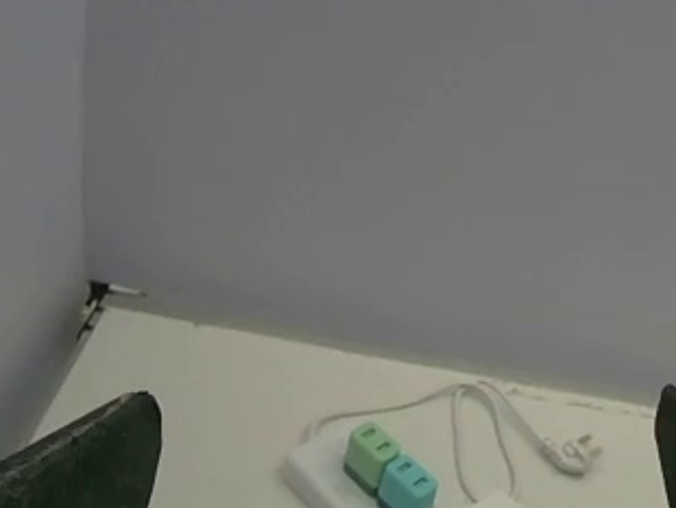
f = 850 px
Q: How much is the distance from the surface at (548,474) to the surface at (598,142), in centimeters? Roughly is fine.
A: 31 cm.
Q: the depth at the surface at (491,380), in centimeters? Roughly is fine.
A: 88 cm.
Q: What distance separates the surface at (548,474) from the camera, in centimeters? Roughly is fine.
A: 77 cm.
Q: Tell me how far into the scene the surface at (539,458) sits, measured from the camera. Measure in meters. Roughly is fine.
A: 0.79 m.
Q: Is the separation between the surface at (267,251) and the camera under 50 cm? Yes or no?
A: No.
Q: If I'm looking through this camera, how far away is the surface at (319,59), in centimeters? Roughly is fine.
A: 76 cm.
